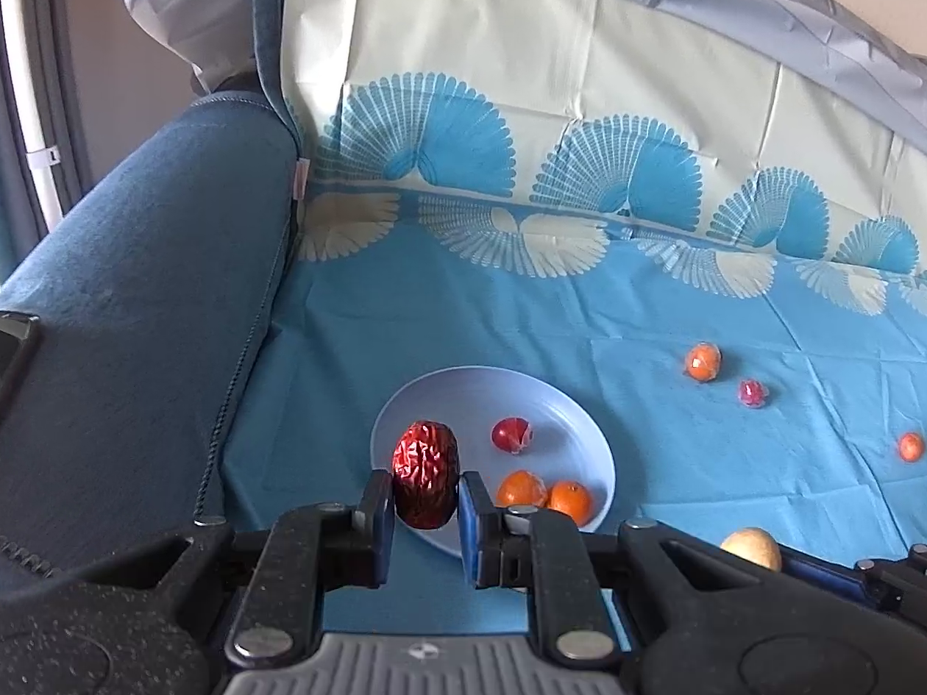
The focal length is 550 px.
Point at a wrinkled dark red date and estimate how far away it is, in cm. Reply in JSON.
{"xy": [427, 473], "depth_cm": 14.5}
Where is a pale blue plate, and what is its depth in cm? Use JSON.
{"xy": [547, 401], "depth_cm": 48.4}
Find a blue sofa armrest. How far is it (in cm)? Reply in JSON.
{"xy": [149, 302], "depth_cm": 33.6}
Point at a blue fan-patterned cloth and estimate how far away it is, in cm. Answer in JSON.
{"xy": [701, 317], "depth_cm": 63.4}
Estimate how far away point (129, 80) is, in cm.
78.3
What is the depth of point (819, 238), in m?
0.765
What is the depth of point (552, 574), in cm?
8.0
